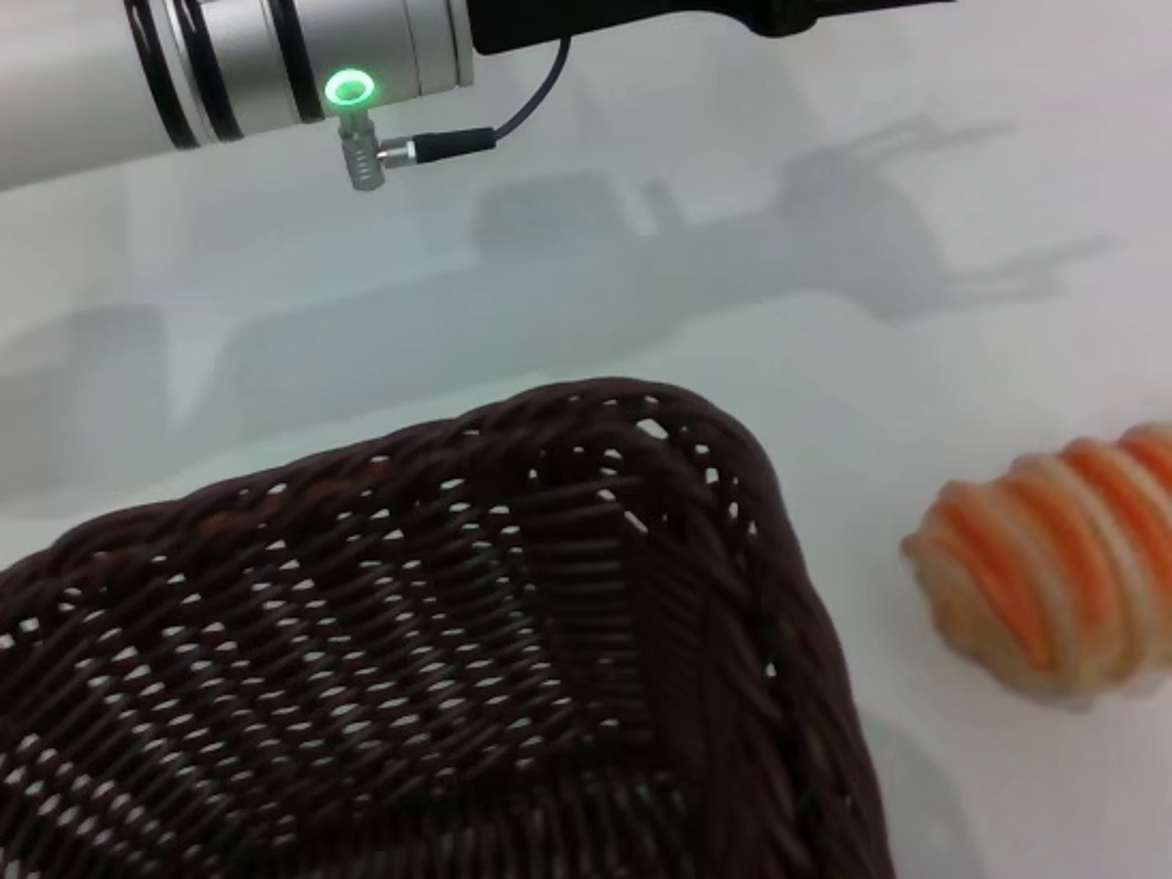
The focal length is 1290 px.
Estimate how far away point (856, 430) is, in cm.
42.8
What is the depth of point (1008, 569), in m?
0.342
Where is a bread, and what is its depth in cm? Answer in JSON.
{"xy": [1057, 572], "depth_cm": 33.3}
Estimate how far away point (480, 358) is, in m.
0.468
